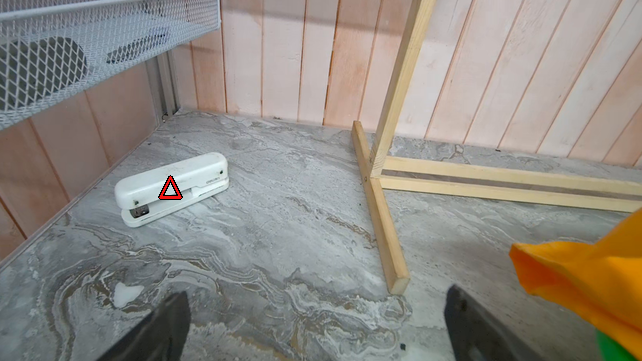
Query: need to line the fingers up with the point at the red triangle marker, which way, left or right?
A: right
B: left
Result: B: left
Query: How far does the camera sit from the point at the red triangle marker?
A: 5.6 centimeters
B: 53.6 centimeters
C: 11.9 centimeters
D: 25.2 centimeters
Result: D: 25.2 centimeters
